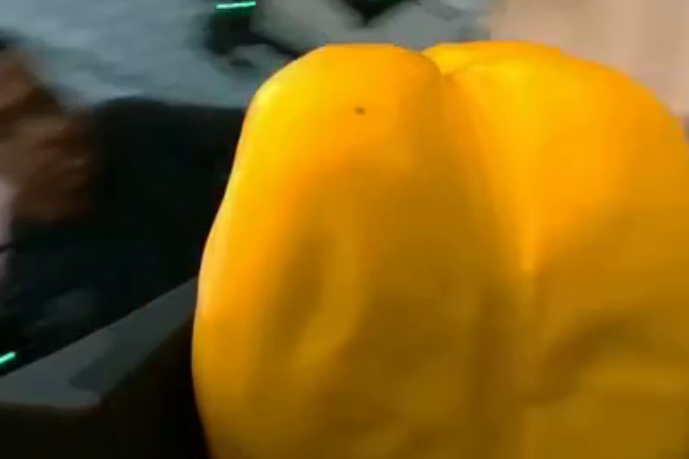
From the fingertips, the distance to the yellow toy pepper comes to two inches.
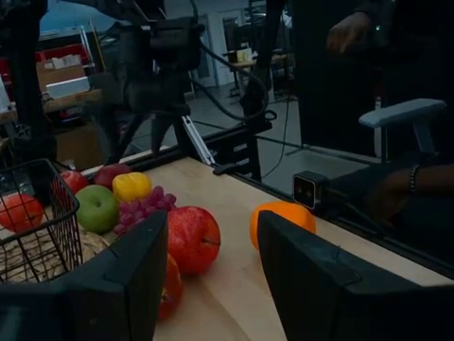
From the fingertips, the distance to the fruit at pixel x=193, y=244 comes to ten inches.
